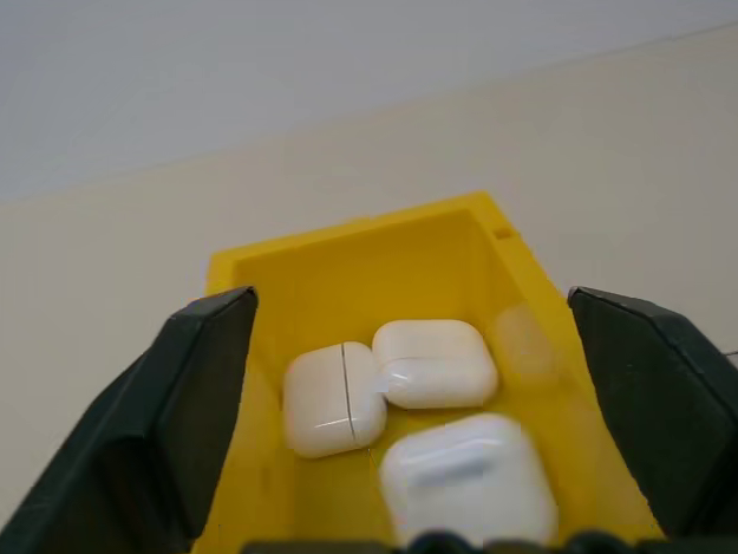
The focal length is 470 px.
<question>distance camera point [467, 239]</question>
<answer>roughly 200 mm</answer>
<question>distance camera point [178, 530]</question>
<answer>roughly 67 mm</answer>
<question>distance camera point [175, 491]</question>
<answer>roughly 63 mm</answer>
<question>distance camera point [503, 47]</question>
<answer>roughly 454 mm</answer>
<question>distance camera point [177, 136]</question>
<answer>roughly 453 mm</answer>
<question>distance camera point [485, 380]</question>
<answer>roughly 186 mm</answer>
